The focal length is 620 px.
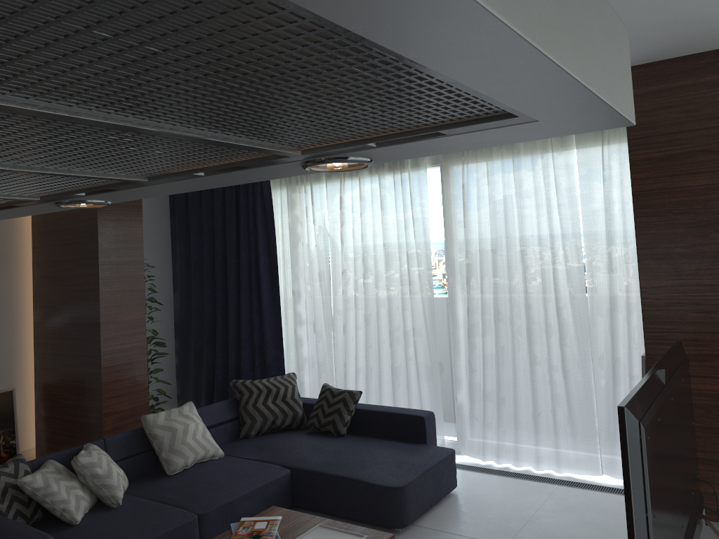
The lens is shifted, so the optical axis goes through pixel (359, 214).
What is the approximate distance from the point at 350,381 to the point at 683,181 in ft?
12.6

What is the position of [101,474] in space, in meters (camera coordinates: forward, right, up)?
(3.70, -1.54, -1.55)

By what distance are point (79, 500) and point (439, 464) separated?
227 cm

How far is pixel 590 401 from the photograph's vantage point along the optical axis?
4585 millimetres

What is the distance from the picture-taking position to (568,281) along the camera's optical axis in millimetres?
4680

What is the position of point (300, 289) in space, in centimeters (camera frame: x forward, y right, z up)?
(622, -60, -76)

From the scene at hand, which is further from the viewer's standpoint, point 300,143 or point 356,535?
point 356,535

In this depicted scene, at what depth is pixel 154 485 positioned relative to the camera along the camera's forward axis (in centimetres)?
405

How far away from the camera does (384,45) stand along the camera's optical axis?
206mm

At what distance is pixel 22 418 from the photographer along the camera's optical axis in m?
5.75

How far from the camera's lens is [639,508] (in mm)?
1656

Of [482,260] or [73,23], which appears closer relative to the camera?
[73,23]

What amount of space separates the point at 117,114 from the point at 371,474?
163 inches

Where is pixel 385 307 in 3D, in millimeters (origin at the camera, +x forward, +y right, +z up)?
(5693, 242, -853)

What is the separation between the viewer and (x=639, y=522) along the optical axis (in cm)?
165

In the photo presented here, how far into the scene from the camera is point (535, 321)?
15.9 ft

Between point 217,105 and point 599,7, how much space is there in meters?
0.20

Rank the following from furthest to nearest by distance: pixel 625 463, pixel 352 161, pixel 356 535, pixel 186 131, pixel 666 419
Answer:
pixel 356 535 > pixel 666 419 > pixel 625 463 > pixel 352 161 > pixel 186 131

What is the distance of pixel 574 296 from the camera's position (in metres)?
4.67

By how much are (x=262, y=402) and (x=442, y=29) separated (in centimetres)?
523

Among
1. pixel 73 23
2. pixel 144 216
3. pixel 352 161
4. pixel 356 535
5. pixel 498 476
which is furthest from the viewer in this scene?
pixel 144 216

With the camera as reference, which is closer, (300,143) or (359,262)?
(300,143)

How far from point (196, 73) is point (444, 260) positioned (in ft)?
17.4
